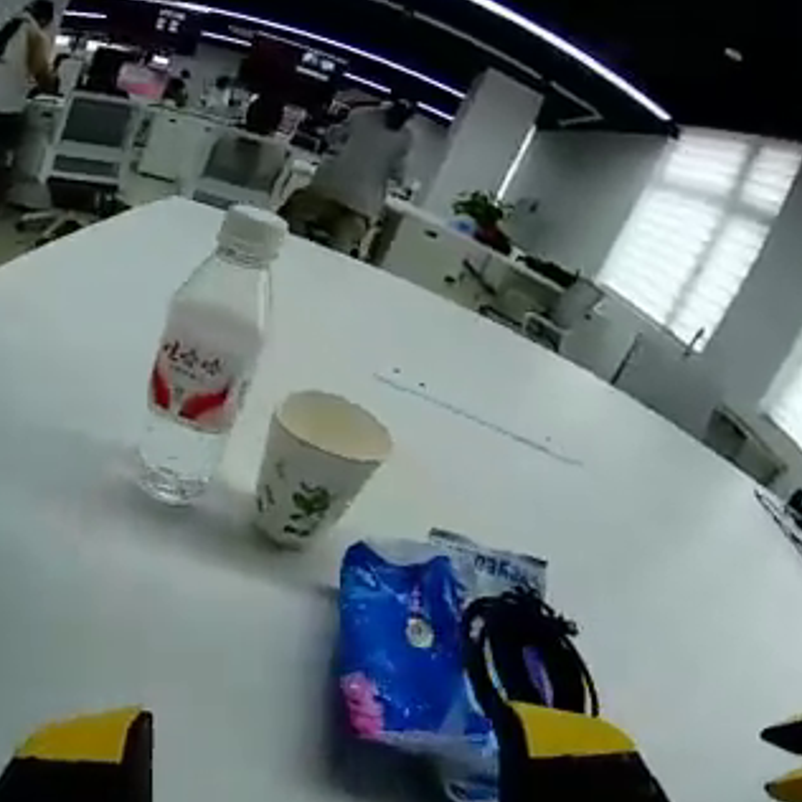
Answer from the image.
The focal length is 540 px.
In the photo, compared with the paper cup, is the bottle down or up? Up.
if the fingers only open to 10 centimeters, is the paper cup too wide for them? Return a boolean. False
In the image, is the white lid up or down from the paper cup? Up.
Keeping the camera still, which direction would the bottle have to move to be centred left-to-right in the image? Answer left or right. Right.
